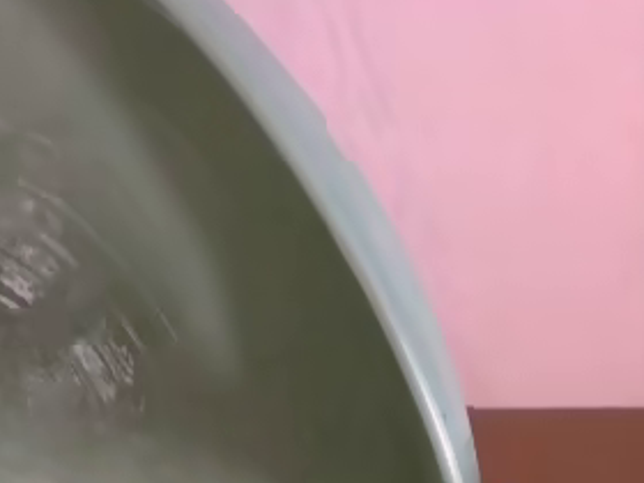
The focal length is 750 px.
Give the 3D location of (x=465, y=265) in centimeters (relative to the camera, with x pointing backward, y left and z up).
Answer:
(-66.0, -13.0, -2.1)

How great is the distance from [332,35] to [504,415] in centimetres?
51.6

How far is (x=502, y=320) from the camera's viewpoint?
0.719 meters

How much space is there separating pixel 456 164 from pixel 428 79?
0.279ft

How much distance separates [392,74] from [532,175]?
140mm

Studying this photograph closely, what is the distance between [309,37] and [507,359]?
0.430 metres

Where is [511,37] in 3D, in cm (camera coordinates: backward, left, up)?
(-46.3, -12.0, 12.9)

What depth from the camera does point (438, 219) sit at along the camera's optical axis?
61.8 centimetres

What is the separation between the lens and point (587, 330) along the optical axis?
71.0 centimetres

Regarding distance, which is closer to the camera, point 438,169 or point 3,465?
point 3,465

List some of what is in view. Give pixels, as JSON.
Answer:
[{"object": "plate", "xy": [40, 327]}]

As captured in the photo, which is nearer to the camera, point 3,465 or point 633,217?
point 3,465

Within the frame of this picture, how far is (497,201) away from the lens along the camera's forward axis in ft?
1.930

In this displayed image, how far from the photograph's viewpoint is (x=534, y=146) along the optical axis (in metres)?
0.534

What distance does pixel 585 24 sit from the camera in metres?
0.445

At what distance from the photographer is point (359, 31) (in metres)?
0.478

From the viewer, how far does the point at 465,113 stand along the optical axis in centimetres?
52.0
